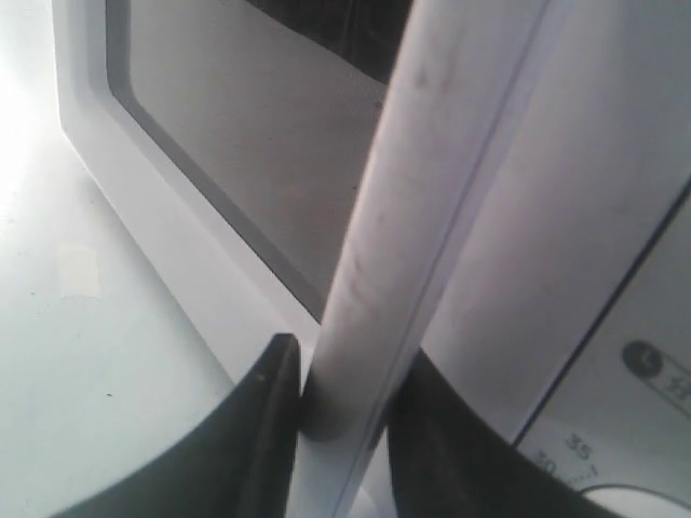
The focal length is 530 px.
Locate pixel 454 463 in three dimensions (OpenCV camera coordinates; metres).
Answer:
(0.015, 0.031, 0.072)

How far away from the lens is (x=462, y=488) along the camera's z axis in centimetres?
6.6

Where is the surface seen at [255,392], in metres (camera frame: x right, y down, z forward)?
(-0.015, 0.026, 0.090)

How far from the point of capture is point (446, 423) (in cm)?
8.3

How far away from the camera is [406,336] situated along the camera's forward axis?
97 mm

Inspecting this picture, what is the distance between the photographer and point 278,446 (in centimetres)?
8.8

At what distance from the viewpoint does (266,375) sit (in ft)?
0.31

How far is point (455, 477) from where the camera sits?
6.8 centimetres

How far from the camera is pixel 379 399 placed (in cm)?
10.4

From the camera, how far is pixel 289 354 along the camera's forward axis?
0.10 m

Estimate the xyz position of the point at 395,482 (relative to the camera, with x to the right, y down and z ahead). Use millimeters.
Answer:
(10, 47, 101)

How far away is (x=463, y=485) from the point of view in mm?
66

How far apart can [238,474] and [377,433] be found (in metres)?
0.05
